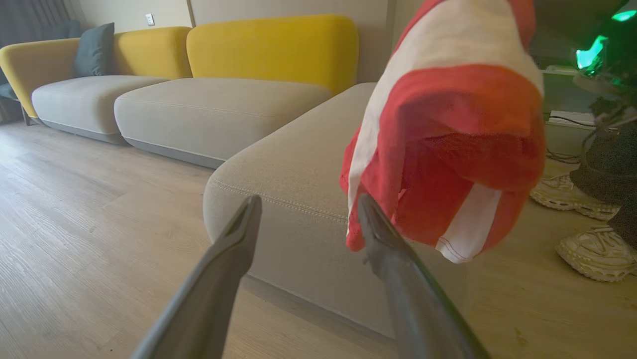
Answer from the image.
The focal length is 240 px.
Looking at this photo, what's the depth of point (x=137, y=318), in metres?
Roughly 0.609 m.
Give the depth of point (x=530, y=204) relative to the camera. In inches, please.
It's 37.7 in away.
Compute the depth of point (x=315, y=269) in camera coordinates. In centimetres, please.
45.8 cm or so.
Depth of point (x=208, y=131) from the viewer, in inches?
Around 41.9 in.
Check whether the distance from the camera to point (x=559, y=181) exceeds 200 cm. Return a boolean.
false
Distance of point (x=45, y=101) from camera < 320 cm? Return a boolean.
true
